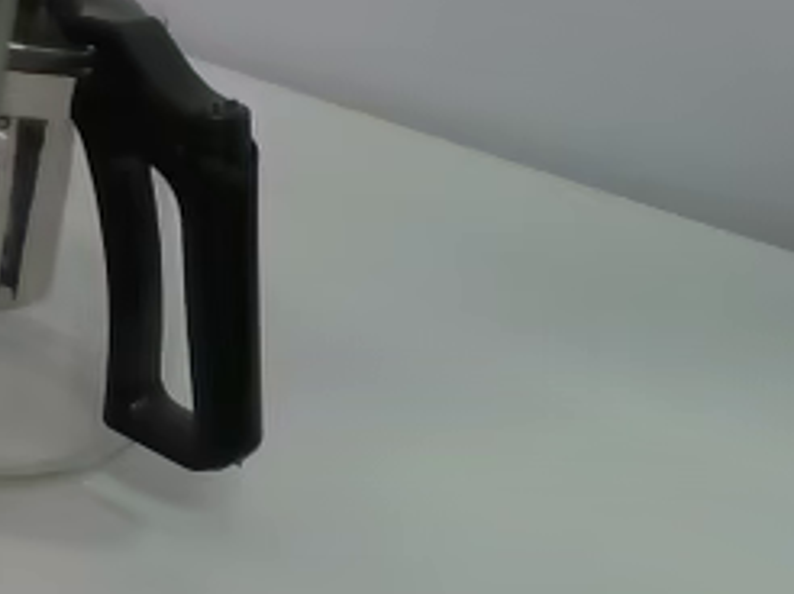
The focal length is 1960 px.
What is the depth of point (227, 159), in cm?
45.7
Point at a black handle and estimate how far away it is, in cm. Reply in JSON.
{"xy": [150, 117], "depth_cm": 45.8}
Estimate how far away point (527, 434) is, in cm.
61.1
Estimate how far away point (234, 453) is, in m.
0.487
